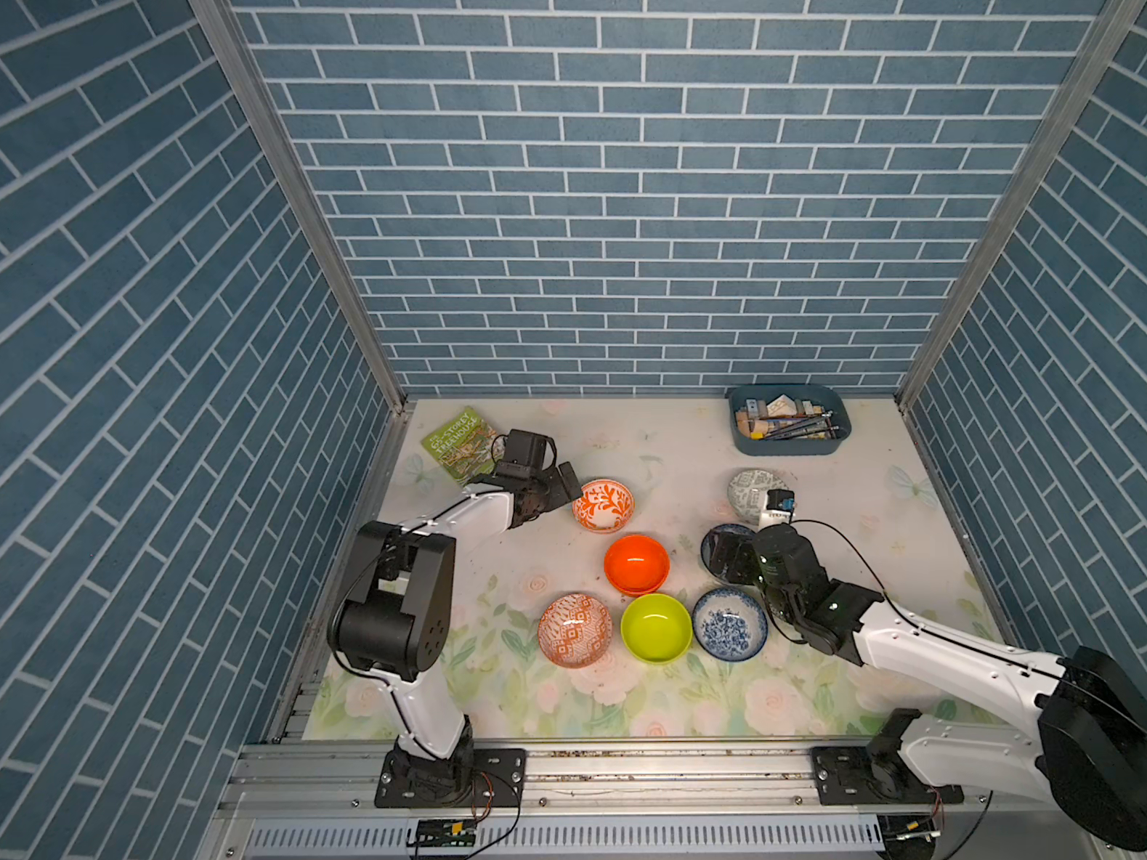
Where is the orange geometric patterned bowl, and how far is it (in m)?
(575, 631), 0.879 m
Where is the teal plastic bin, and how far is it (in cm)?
(769, 420), 116.3 cm
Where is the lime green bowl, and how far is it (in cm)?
(656, 627), 88.4 cm
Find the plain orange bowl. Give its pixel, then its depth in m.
(636, 565), 0.931 m
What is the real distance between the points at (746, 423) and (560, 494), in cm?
46.9
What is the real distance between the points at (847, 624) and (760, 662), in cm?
30.7
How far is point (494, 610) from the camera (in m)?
0.910
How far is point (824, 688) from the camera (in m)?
0.834
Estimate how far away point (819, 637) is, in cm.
61.1
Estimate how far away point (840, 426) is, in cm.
114.1
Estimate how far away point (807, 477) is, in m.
1.099
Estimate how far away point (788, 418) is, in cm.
117.1
